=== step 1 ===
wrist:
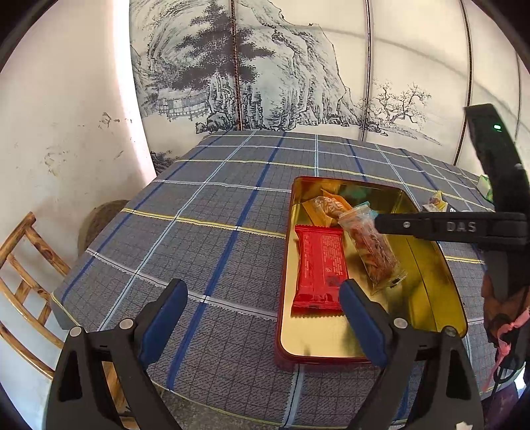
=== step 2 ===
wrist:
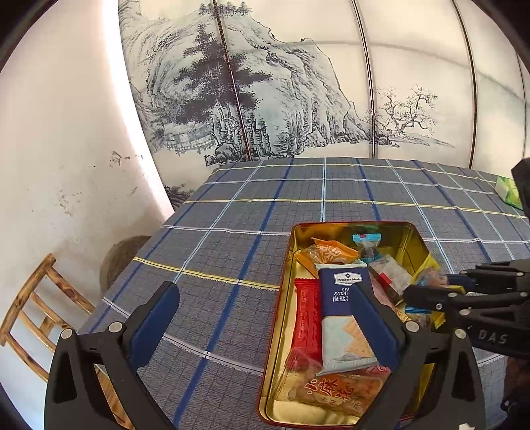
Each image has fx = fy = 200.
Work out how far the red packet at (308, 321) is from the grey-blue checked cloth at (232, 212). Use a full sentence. The red packet at (308, 321) and the grey-blue checked cloth at (232, 212) sit about 289 mm from each other.
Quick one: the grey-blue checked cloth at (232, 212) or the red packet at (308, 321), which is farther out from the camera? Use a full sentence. Given the red packet at (308, 321) and the grey-blue checked cloth at (232, 212), the farther one from the lens is the grey-blue checked cloth.
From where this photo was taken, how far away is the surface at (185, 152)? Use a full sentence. The surface at (185, 152) appears at a camera distance of 814 mm.
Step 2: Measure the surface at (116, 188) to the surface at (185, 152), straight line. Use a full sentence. The actual distance between the surface at (116, 188) and the surface at (185, 152) is close to 373 mm.
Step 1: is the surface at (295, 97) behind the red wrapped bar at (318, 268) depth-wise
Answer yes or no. Yes.
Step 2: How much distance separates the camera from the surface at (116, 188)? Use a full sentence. Along the camera's viewing axis, the surface at (116, 188) is 747 mm out.
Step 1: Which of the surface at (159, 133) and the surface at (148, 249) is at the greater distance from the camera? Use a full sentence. Of the surface at (159, 133) and the surface at (148, 249), the one farther from the camera is the surface at (159, 133).
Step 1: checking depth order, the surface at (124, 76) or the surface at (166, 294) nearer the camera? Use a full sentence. In the depth comparison of the surface at (124, 76) and the surface at (166, 294), the closer one is the surface at (166, 294).
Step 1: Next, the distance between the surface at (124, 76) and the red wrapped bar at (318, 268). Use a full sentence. The straight-line distance between the surface at (124, 76) and the red wrapped bar at (318, 268) is 1078 mm.
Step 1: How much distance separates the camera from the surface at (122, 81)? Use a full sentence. The surface at (122, 81) has a depth from the camera of 594 mm.
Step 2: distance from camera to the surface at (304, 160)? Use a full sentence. The surface at (304, 160) lies at roughly 620 mm from the camera.
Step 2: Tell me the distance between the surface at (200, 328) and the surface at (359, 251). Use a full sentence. In the real scene, the surface at (200, 328) and the surface at (359, 251) are separated by 222 mm, point to point.
